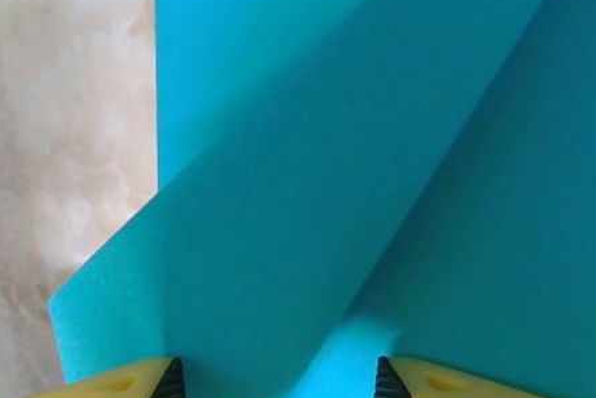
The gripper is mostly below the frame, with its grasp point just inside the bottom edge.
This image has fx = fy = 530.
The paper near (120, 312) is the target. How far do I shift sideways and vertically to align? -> 3.1cm left, 0.5cm up
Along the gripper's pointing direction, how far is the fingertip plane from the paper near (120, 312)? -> 1.3cm
